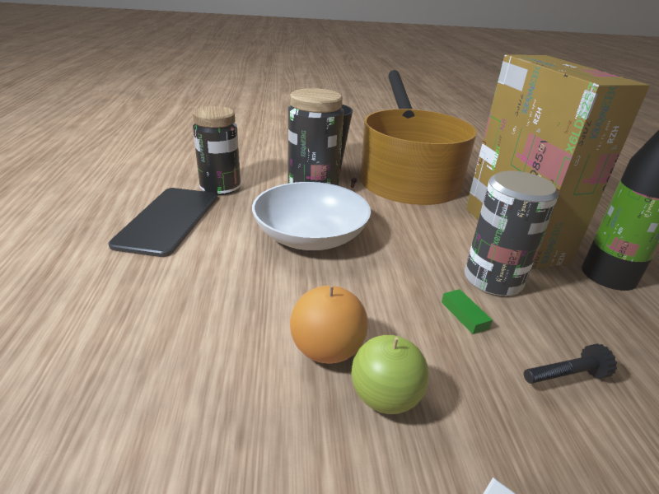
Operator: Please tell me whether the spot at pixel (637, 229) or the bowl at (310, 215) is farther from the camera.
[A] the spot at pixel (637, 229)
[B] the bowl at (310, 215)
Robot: [B]
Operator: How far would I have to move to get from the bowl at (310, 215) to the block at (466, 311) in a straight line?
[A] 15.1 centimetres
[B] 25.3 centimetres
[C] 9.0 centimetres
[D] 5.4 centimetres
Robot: [B]
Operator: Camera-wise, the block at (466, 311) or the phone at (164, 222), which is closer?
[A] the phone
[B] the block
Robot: [B]
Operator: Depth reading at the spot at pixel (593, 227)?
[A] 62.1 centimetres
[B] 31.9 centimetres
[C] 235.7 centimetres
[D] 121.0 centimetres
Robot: [A]
